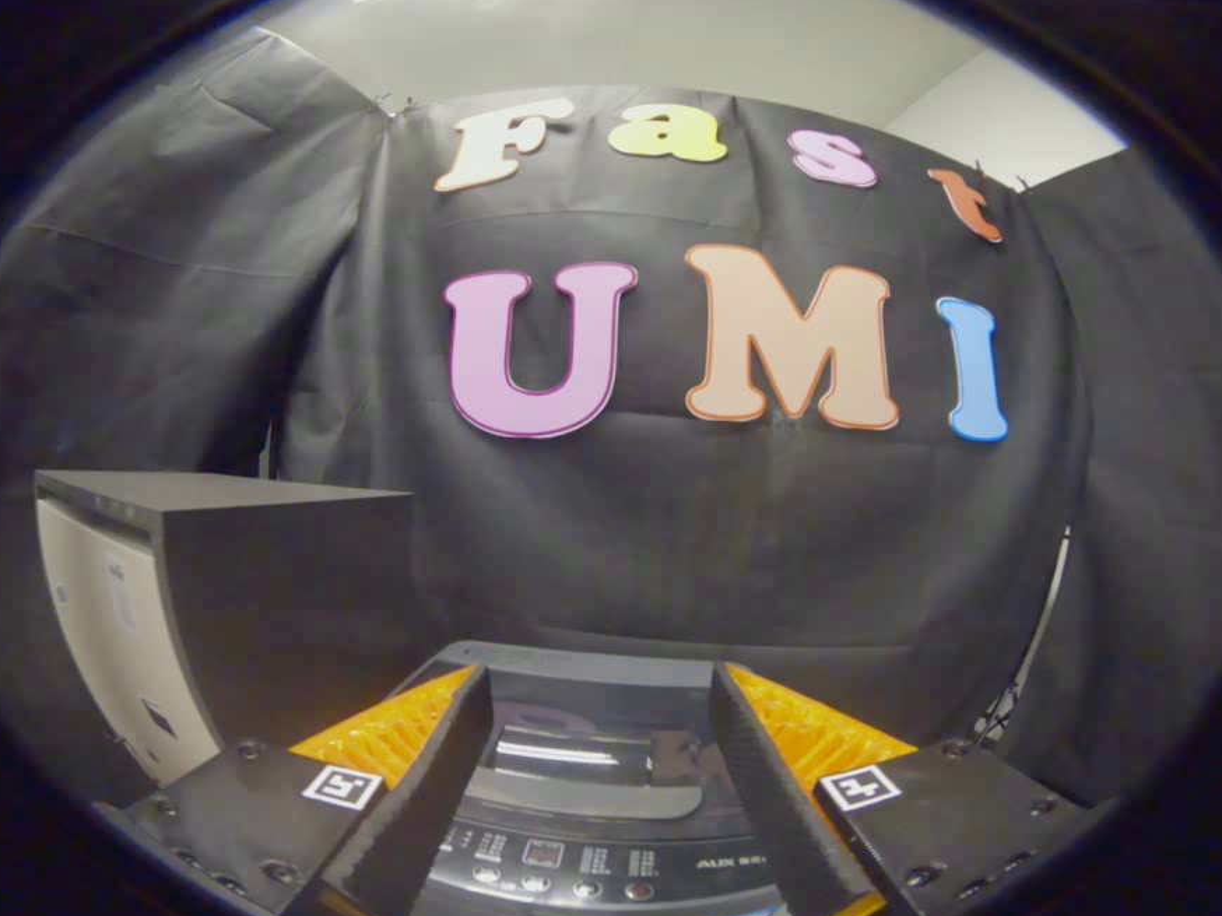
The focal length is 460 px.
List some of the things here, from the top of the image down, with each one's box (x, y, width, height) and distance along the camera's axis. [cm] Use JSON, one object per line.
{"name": "black curtain", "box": [280, 87, 805, 654], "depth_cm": 60.7}
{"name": "beige letter M", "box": [687, 245, 212, 184], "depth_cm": 56.3}
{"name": "purple letter U", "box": [445, 263, 191, 175], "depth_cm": 65.7}
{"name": "blue letter I", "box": [937, 296, 71, 146], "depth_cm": 57.4}

